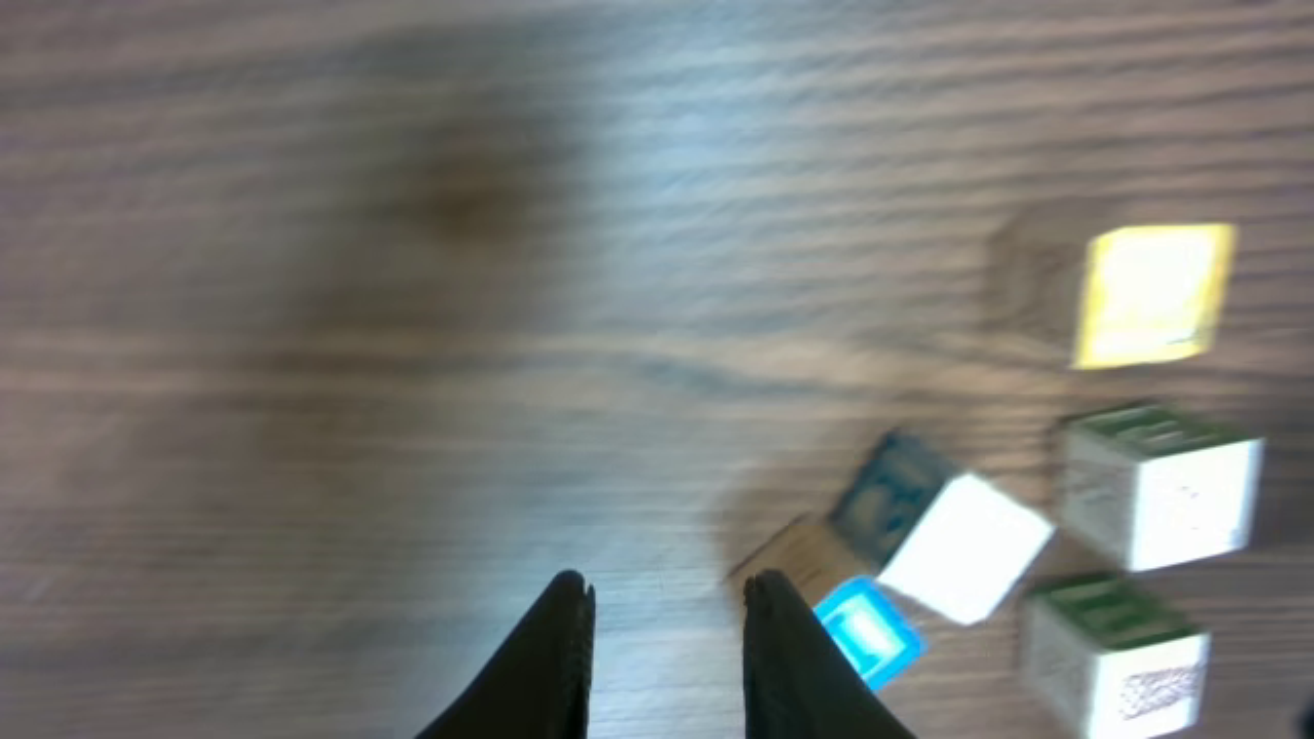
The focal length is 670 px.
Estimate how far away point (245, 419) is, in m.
0.146
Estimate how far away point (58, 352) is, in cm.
13.7
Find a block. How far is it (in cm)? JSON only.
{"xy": [1161, 464], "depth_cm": 15.5}
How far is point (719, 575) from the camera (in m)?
0.177
